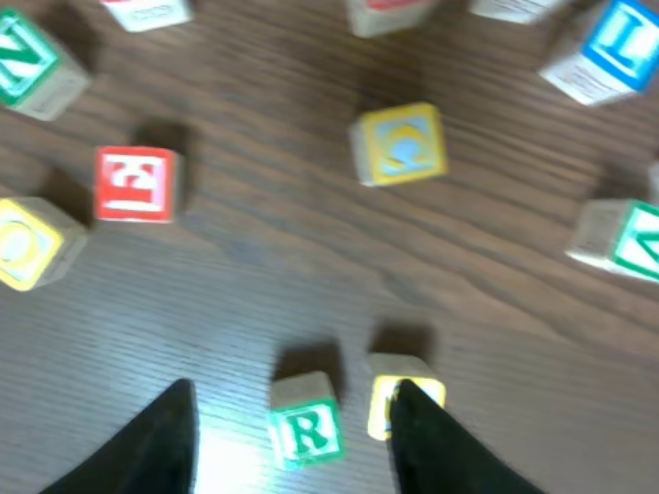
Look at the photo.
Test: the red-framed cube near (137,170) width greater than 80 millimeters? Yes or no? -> no
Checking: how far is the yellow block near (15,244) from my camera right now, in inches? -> 7.2 inches
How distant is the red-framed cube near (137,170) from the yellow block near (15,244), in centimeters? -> 5.9 centimeters
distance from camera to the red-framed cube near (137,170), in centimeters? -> 18.1 centimeters
